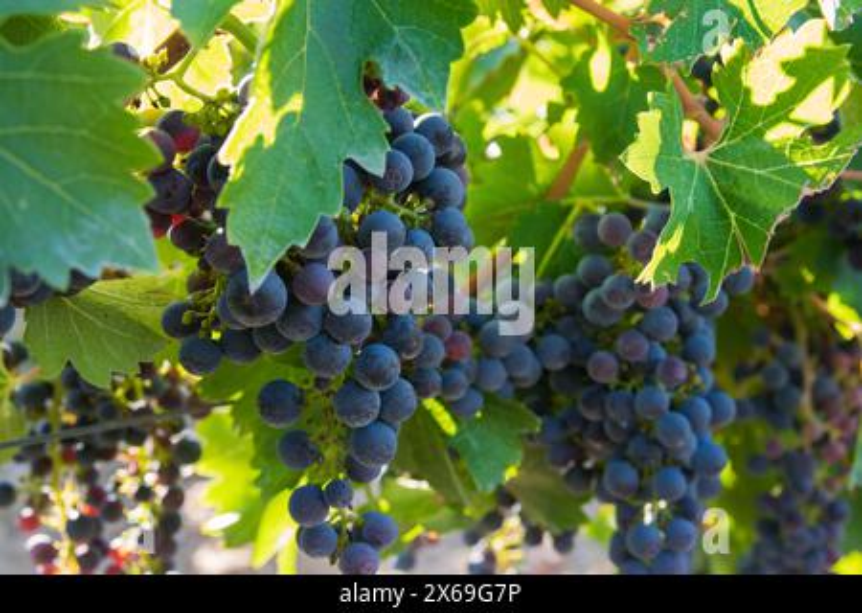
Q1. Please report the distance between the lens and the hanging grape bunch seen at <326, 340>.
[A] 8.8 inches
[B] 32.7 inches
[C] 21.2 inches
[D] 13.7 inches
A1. C

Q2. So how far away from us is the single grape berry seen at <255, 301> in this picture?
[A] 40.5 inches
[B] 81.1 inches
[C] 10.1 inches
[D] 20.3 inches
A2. D

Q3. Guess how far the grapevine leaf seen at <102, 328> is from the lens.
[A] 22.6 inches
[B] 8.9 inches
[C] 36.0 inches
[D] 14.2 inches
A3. A

